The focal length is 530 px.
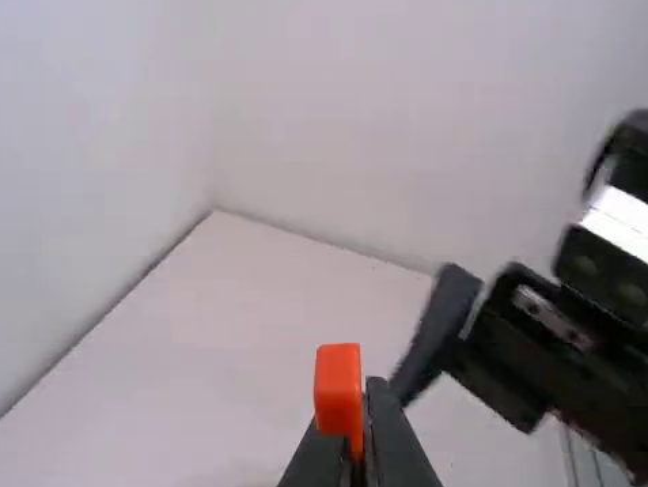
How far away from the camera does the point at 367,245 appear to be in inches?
41.48

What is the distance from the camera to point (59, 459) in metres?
0.586

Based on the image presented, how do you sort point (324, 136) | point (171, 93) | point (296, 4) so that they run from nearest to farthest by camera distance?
point (171, 93), point (296, 4), point (324, 136)

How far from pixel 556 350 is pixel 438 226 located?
2.541ft

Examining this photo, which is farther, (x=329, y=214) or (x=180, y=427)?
(x=329, y=214)

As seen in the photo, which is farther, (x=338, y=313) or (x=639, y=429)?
(x=338, y=313)

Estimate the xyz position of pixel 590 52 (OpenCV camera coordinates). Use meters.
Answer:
(0.414, -0.297, 0.784)

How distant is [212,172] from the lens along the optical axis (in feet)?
3.432

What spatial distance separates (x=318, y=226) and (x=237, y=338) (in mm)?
344

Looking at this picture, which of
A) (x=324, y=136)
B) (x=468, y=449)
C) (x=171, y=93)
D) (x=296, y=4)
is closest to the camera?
(x=468, y=449)

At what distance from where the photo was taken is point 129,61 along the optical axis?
0.666 m

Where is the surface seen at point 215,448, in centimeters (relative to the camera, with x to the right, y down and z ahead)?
(-12.4, 23.5, 63.0)

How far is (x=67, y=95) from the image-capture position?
0.579m

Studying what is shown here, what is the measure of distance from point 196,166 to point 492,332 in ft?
2.603

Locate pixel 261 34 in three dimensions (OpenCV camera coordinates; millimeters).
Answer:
(-108, -363, 911)

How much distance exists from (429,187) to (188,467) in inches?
23.88

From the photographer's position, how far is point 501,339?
24.8 cm

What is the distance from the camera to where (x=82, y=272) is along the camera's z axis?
71.4 centimetres

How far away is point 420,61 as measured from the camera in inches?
33.93

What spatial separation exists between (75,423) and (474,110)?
0.730 m

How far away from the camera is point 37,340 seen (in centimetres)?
66.4

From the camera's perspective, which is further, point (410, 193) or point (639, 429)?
point (410, 193)

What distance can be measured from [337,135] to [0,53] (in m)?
0.577
